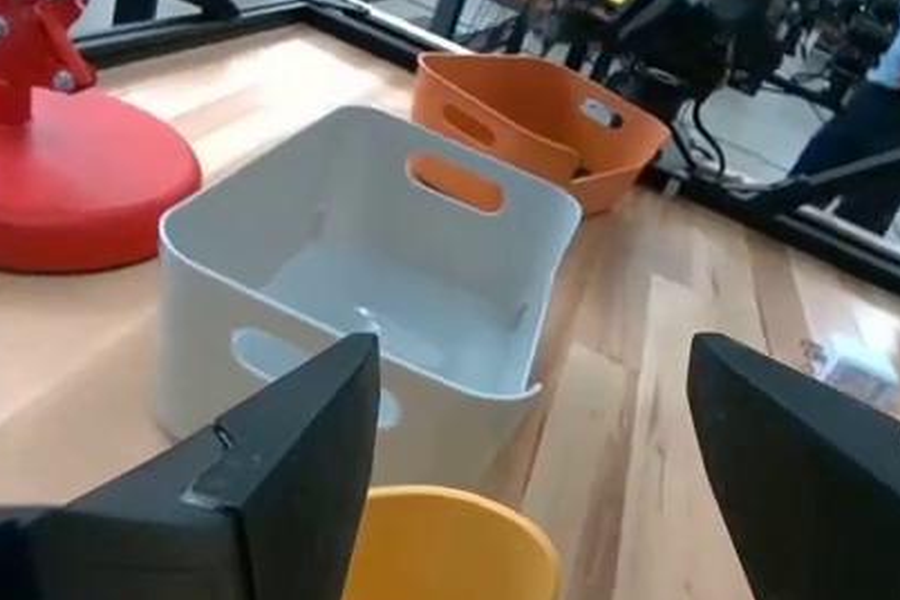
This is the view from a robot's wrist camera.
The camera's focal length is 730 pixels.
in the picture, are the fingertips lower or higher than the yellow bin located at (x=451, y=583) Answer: In the picture, the fingertips appear higher than the yellow bin located at (x=451, y=583).
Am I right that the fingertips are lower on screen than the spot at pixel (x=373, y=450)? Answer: No.
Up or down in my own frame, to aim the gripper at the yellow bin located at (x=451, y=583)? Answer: It's down in the gripper's frame.
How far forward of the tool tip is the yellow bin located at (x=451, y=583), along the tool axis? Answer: Looks like 2.0in.
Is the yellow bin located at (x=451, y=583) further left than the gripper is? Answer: yes
